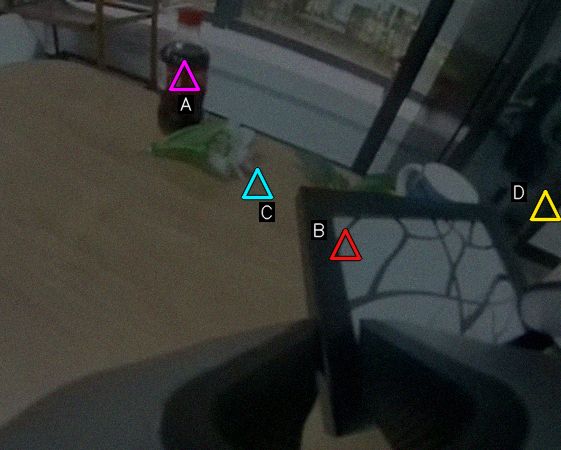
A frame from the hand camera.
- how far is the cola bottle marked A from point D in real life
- 80.8 cm
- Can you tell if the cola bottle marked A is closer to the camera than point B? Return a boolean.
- false
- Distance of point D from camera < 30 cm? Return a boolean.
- false
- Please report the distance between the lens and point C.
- 31.3 cm
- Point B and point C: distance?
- 20.3 cm
